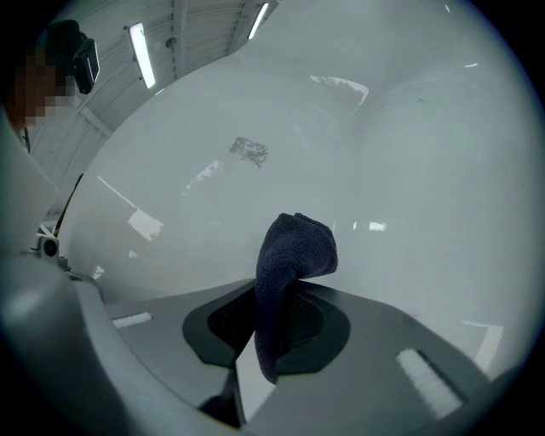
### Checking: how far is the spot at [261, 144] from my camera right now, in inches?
8.2 inches

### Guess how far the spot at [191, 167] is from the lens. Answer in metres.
0.169 metres

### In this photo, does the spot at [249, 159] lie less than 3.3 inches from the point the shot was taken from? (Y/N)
N

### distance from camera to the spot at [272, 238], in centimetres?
9.4 centimetres

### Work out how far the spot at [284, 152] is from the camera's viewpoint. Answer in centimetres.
21.7 centimetres

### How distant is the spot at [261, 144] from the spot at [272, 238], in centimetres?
18.3 centimetres

